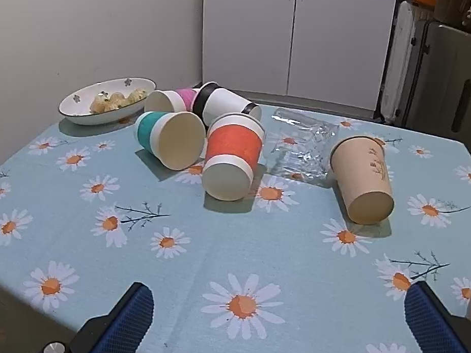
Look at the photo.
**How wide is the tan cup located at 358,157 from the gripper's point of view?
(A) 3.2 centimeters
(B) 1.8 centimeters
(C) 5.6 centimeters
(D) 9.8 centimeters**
C

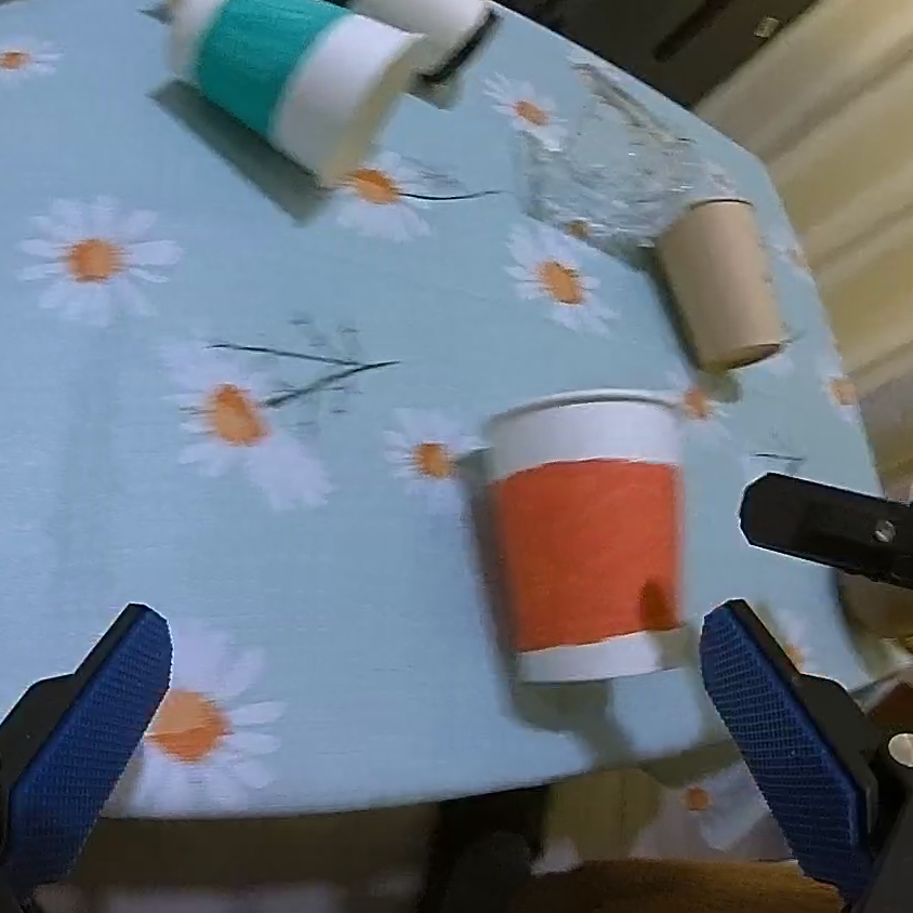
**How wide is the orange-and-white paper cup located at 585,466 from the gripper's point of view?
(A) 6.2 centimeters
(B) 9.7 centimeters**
A

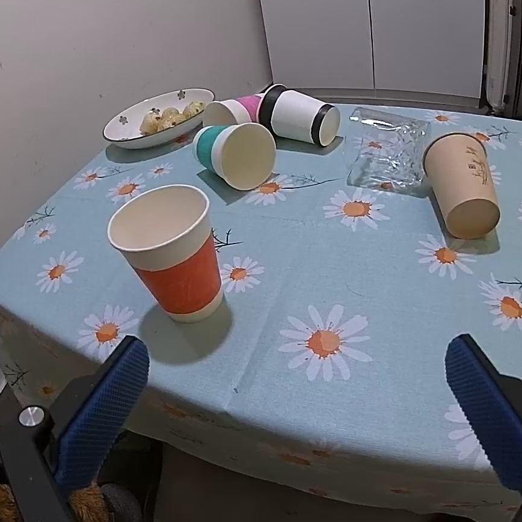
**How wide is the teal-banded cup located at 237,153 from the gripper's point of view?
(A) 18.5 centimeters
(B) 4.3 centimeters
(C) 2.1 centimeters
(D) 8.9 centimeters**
D

